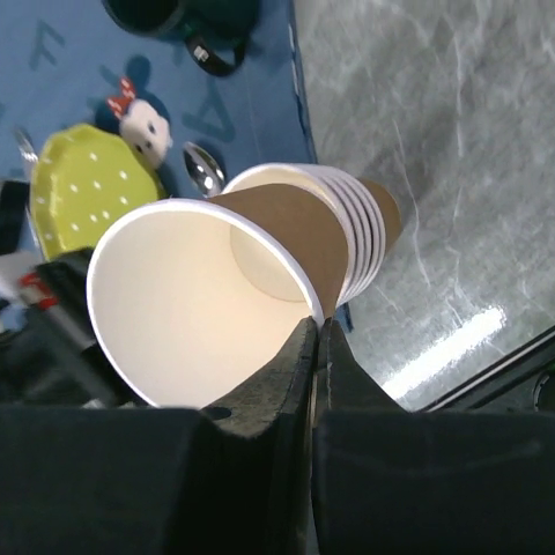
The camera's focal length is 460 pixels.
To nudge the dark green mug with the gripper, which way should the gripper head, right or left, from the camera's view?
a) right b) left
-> b)
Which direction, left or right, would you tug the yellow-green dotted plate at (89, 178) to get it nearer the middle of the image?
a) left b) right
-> b)
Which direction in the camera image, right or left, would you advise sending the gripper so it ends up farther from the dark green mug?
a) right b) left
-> a)
